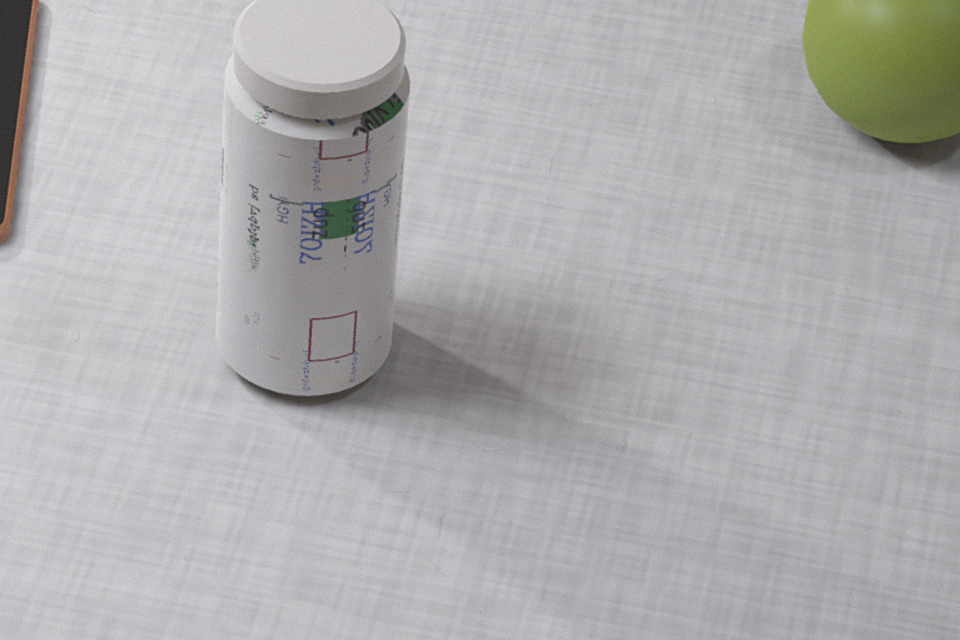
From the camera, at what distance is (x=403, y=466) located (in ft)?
4.39

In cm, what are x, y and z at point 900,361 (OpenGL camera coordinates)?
(15.0, -1.5, -139.6)

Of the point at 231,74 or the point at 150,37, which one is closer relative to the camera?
the point at 231,74

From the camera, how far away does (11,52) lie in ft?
4.84

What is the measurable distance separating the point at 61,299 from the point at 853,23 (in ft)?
1.02

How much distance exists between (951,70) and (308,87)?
0.946 ft

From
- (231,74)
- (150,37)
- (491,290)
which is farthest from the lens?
(150,37)

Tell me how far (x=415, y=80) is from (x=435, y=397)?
17.6 cm

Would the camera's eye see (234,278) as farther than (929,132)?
No

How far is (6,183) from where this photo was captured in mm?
1421

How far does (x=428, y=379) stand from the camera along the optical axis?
4.500ft

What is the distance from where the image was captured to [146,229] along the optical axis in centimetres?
142.0

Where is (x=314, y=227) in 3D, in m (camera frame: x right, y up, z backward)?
(-0.055, 0.031, -1.301)

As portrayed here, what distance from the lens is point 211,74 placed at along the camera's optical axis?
1.49 meters

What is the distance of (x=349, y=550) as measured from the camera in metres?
1.31

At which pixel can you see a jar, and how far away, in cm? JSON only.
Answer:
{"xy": [311, 192], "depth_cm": 129.0}

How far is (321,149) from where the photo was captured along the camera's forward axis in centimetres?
127.8

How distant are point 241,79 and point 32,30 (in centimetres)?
23.1
